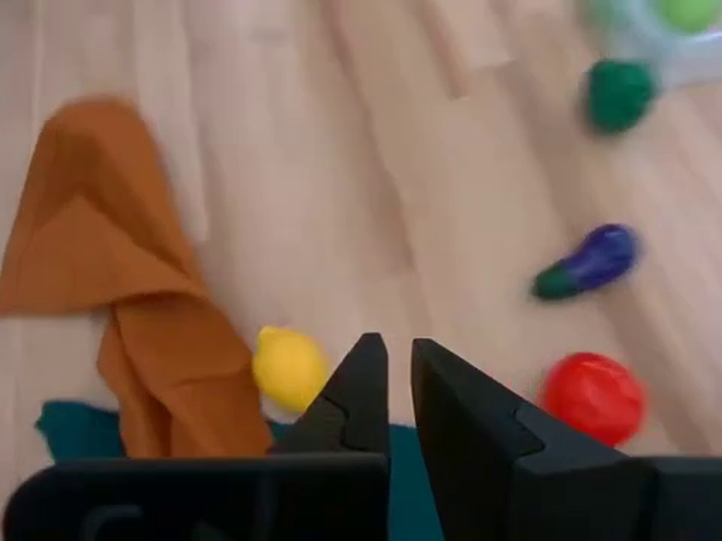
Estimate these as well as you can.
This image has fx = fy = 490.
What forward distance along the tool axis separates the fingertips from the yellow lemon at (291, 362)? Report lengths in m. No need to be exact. Approximately 0.15 metres.
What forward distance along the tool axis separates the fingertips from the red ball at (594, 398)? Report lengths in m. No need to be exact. Approximately 0.13 metres.
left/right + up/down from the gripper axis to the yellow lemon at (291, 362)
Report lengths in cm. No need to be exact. Move 4 centimetres to the left and 9 centimetres down.
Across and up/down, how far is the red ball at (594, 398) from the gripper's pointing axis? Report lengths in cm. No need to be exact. In the end effector's frame, pointing the fingers straight at the red ball at (594, 398) calls for a shift of 13 centimetres to the right and 10 centimetres down.
